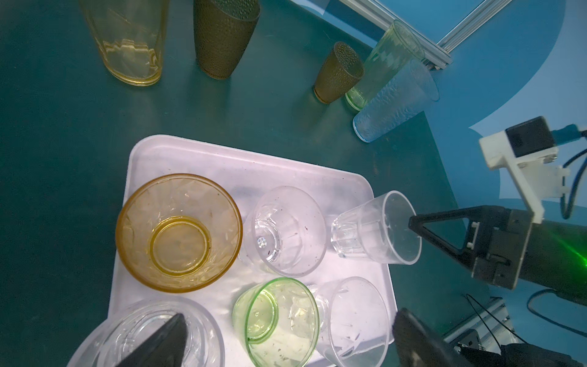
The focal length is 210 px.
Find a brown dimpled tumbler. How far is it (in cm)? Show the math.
Position in the image: (341, 73)
Edges: (322, 66), (354, 85)
Size in pixels = √((354 − 322)² + (85 − 66)²) = 37 px
Real size ≈ 6.6 cm
Distance from the camera = focal length × real size ÷ size in pixels = 210 × 6.6 ÷ 37 = 37.5 cm
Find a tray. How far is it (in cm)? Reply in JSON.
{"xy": [247, 172], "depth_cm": 28.0}
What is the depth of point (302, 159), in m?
0.343
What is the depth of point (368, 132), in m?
0.423
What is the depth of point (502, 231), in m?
0.192
